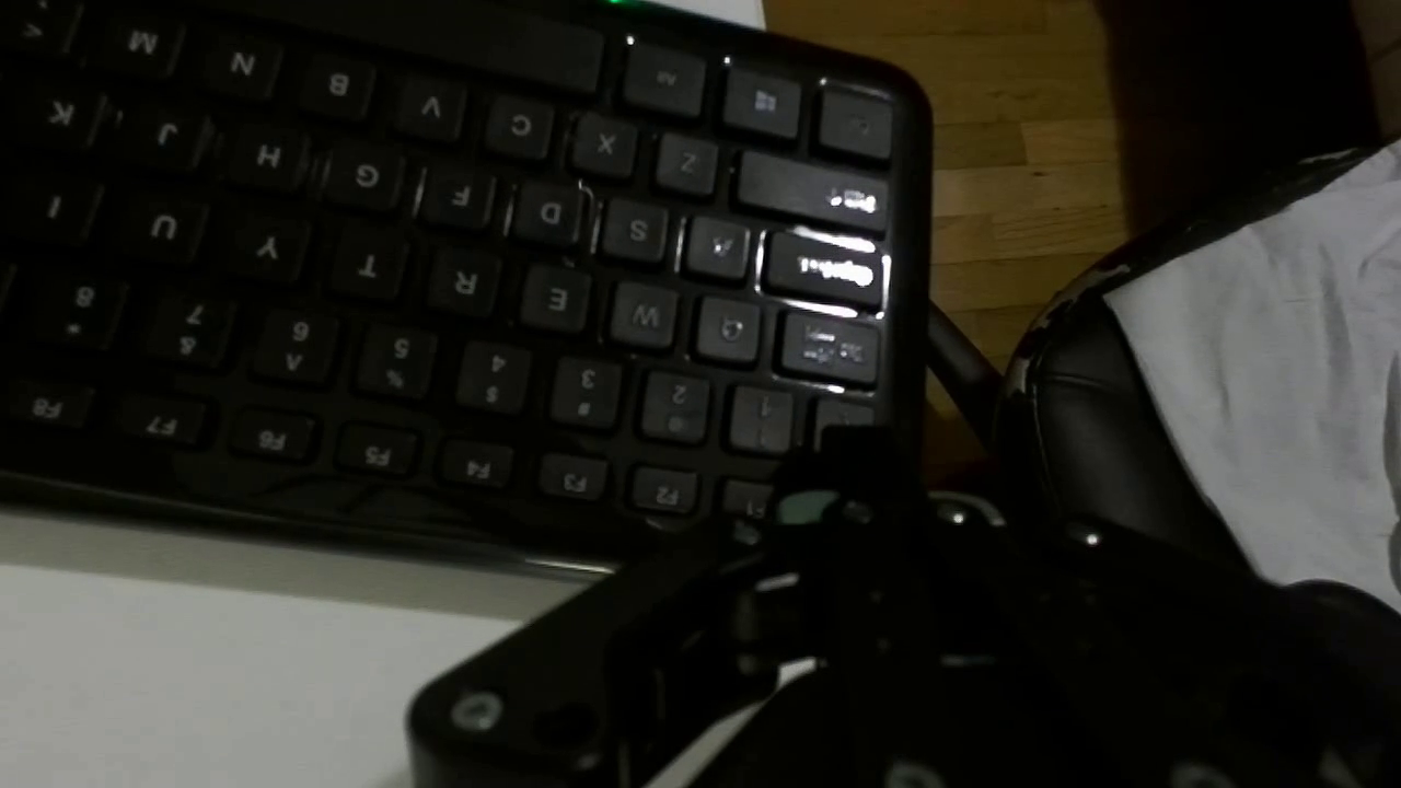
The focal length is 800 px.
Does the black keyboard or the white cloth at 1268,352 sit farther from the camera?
The white cloth
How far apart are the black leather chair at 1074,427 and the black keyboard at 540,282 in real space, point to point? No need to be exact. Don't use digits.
Forty-six centimetres
